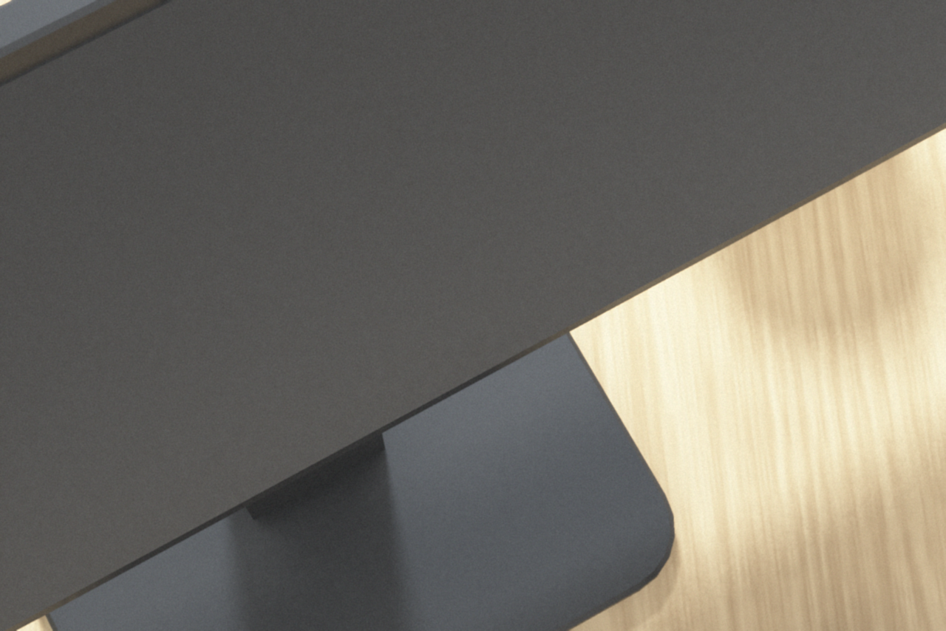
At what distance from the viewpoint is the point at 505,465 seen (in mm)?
746

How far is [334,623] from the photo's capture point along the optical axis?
73.1 centimetres

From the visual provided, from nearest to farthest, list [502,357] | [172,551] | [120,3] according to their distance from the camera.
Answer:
[120,3], [502,357], [172,551]

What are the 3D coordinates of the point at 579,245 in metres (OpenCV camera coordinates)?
(0.031, -0.020, 0.590)

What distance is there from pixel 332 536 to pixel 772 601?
16.4 centimetres

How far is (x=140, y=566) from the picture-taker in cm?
73.7

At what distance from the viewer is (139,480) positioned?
1.872ft

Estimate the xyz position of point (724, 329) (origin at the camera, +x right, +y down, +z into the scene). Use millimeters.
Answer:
(96, 6, 771)

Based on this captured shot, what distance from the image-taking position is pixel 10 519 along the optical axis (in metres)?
0.54

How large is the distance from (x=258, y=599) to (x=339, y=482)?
0.05 m

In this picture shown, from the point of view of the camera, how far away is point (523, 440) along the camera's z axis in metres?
0.75

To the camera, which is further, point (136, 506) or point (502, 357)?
point (502, 357)

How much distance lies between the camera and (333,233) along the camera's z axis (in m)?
0.47

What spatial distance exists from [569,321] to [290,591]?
154mm

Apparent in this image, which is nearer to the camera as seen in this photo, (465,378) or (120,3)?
(120,3)

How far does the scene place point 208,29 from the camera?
13.35 inches

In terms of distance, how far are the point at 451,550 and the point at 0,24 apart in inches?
17.70

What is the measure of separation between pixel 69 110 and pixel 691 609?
0.45 m

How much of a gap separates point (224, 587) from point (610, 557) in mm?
141

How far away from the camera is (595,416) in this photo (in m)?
0.75

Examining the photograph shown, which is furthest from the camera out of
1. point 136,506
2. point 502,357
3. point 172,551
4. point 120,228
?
point 172,551

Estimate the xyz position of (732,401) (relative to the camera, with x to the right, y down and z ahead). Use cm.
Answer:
(9.8, 3.3, 76.3)

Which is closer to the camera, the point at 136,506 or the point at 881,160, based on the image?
the point at 136,506
